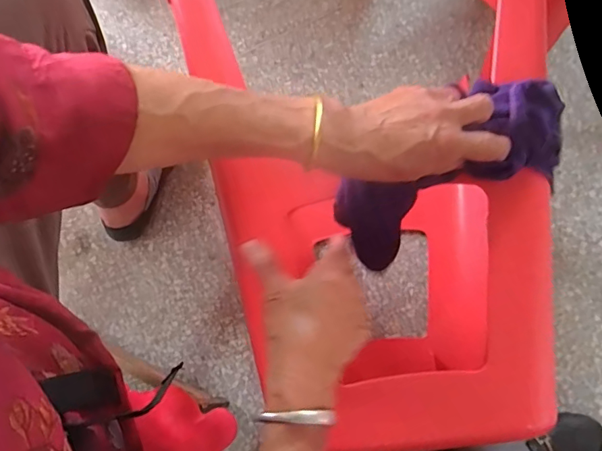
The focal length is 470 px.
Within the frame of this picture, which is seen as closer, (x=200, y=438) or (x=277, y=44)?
(x=200, y=438)

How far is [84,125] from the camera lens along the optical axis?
0.268m

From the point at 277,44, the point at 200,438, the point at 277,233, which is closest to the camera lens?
the point at 277,233

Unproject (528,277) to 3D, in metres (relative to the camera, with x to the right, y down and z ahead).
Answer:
(0.208, 0.047, 0.432)

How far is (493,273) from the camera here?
44.1 cm

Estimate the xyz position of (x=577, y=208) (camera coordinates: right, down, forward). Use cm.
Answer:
(45.3, -2.8, 77.3)

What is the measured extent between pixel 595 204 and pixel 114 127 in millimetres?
775

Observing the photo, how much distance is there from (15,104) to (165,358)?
22.62 inches

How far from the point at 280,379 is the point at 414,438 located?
0.178 m

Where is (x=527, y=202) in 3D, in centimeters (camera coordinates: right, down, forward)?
(20.7, -2.1, 43.1)

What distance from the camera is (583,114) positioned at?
81.1 centimetres

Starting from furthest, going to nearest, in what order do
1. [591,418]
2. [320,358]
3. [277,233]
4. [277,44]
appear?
[277,44], [591,418], [277,233], [320,358]

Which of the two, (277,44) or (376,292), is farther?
(277,44)

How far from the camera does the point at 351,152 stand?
346 millimetres

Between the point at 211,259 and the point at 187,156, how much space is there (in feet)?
1.562

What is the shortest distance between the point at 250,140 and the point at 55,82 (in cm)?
12.0

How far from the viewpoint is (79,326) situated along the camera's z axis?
417 mm

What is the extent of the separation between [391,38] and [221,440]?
0.716 m

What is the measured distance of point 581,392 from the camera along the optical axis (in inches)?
28.13

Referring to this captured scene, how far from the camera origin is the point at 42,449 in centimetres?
25.0

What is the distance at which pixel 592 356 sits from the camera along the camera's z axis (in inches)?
28.54

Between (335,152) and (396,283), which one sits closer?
(335,152)

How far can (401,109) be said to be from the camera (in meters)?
0.362
